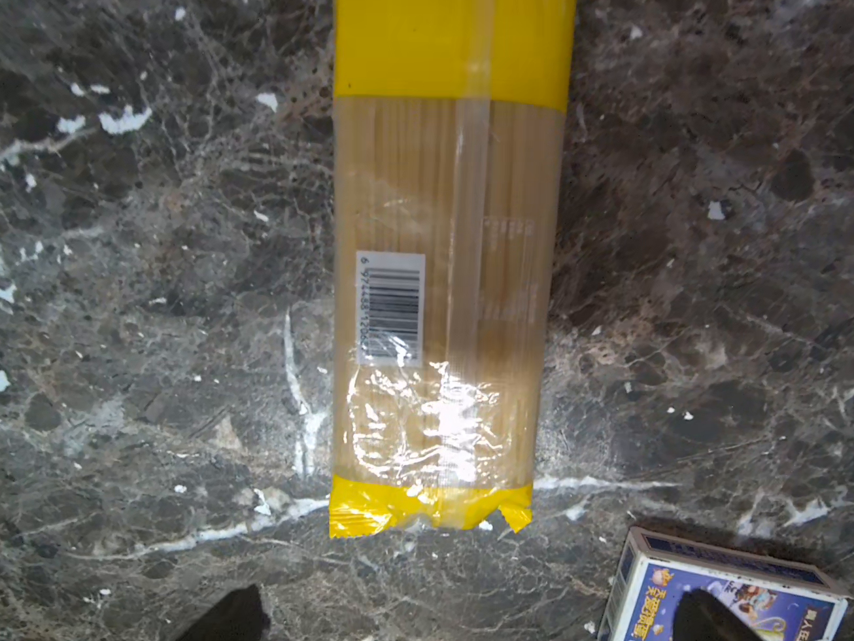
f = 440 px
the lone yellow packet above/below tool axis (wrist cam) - 58 mm up
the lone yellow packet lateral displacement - 10 mm to the left
